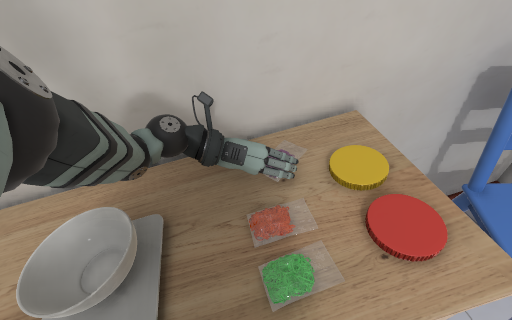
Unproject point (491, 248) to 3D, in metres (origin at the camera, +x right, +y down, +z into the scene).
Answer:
(0.322, 0.121, 0.322)

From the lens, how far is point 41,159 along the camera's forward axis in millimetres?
136

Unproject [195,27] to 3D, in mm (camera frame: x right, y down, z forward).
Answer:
(-103, -226, 401)

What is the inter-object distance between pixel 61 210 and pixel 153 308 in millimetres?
347

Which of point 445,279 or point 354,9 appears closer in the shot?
point 445,279

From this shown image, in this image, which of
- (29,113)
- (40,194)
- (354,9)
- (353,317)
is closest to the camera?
(29,113)

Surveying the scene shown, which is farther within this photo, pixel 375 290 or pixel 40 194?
pixel 40 194

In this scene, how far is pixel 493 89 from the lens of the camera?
26.45 inches

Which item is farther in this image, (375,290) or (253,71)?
(253,71)

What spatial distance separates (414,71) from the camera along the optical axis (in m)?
0.567

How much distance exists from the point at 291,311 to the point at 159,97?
431 millimetres

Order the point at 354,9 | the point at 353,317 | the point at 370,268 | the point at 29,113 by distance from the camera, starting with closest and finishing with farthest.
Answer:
the point at 29,113 → the point at 353,317 → the point at 370,268 → the point at 354,9

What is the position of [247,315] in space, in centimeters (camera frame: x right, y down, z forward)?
(-1.1, 20.7, 31.3)

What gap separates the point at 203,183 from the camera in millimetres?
494

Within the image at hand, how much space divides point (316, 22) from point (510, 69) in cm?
60.5

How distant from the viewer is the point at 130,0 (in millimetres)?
358

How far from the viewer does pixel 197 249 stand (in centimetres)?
39.2

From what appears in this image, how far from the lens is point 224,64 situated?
1.487 ft

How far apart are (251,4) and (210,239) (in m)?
0.404

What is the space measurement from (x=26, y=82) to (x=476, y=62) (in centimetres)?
84.6

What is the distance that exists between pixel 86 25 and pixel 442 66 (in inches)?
29.50

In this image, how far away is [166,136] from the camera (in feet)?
1.154

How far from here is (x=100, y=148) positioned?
204mm
